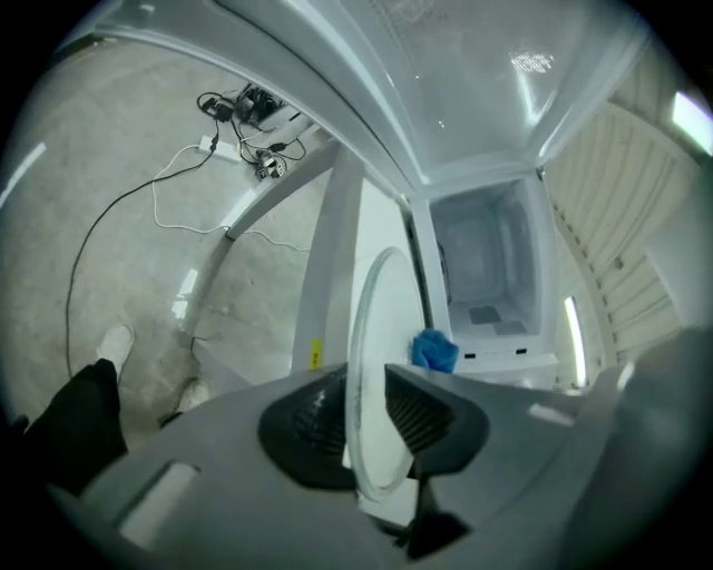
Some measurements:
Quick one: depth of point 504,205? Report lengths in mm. It's about 307 mm away.
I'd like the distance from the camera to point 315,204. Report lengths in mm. Maybe 1131 mm.
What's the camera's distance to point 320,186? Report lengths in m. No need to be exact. I'd estimate 1.19 m.
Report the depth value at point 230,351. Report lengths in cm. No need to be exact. About 56 cm.
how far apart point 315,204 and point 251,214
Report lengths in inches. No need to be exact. It comes to 28 in.
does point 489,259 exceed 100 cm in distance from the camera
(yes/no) no
